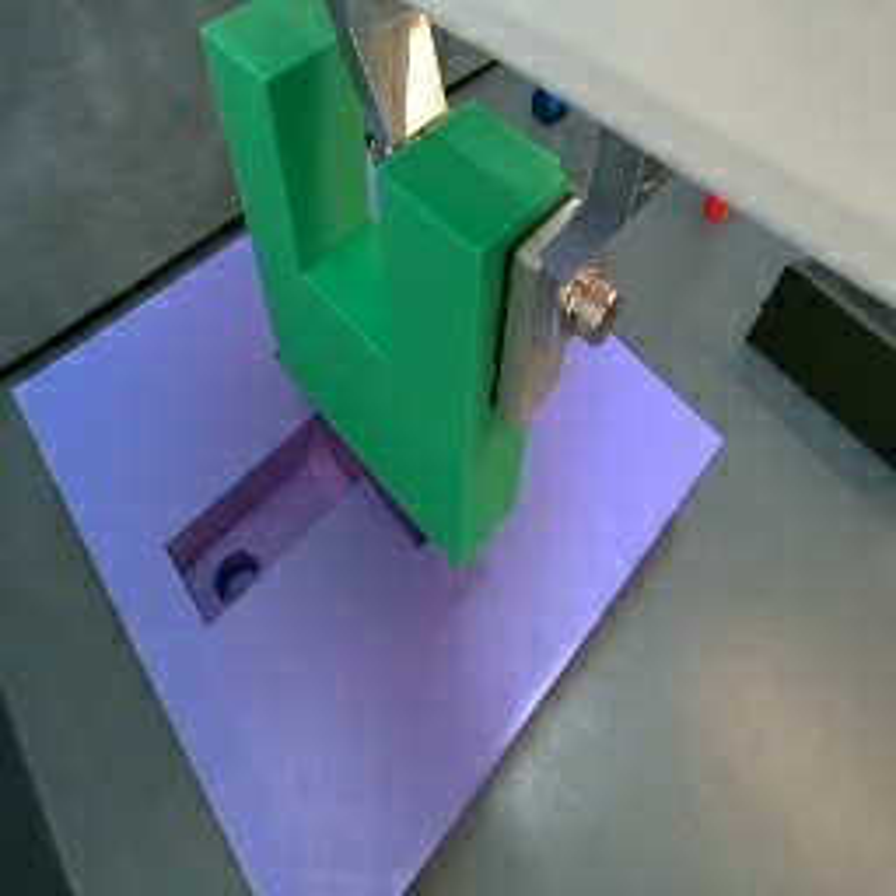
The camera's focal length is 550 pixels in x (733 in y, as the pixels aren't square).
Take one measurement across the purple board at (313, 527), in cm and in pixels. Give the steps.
Real size: about 23.8 cm
Edge pixels: (71, 353), (540, 691)
Apparent size = sqrt((540 - 71)^2 + (691 - 353)^2) = 578 px
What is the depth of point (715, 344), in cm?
34.9
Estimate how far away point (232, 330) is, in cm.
26.6
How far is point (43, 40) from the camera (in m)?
0.305
